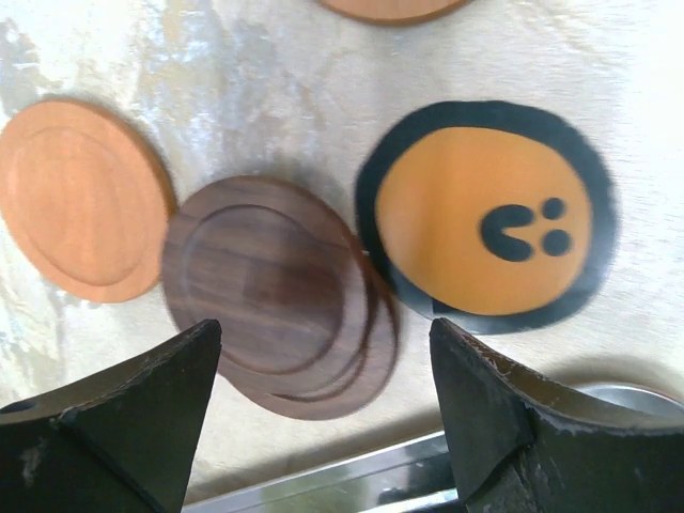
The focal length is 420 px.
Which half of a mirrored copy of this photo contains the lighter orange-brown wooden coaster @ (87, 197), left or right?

right

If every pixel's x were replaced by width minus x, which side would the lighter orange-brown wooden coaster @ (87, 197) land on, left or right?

right

